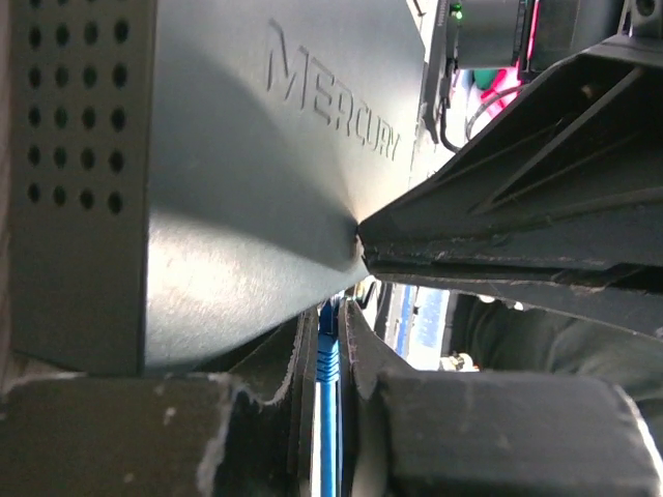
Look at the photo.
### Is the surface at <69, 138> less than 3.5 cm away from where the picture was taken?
no

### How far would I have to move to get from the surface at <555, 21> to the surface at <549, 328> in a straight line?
66.0 cm

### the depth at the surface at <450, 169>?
12.2 cm

